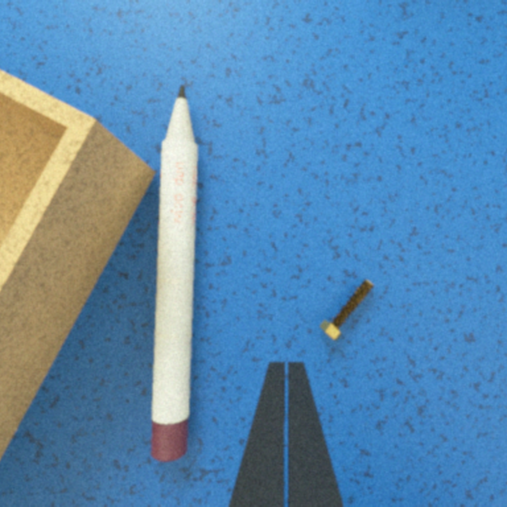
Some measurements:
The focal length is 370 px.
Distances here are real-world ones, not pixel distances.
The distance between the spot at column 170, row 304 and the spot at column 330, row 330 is 2.3 in.
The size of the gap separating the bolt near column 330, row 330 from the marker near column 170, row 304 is 1.9 in.
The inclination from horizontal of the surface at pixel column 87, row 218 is 90°.
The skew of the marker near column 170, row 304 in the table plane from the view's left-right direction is 88°.
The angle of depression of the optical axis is 87°.
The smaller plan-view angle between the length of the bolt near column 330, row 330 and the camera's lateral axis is 50°.
